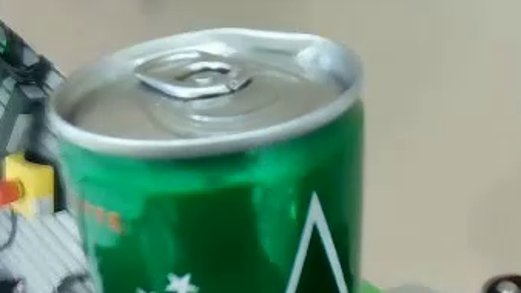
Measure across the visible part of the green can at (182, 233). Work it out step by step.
True size ~ 5.2 cm
Opposite edges: (82, 231), (360, 237)
Size in pixels = sqrt((360 - 82)**2 + (237 - 231)**2) = 278 px
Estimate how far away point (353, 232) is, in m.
0.102
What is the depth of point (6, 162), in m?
0.732
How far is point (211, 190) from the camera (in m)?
0.084
